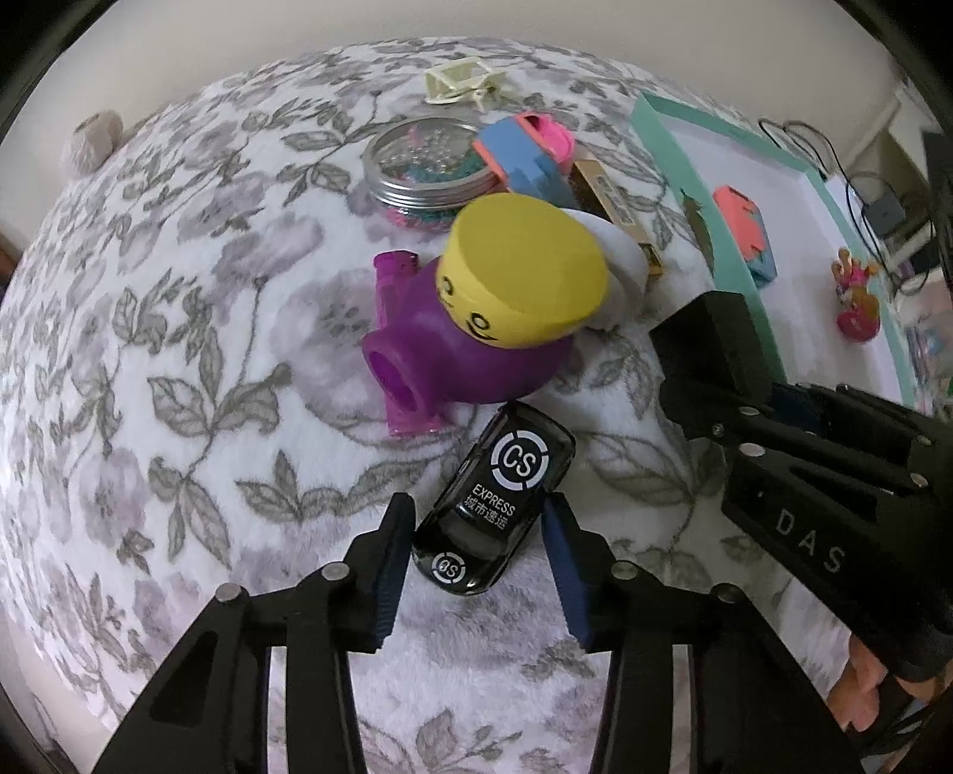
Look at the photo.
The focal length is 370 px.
(1) Scanning the photo bottom row first and moving up, which gets encountered earlier, the yellow cap at 494,321 or the black toy car?
Solution: the black toy car
(2) A curtain is lowered over the photo from its top edge. Which of the yellow cap at 494,321 or the black toy car gets covered first?
Solution: the yellow cap
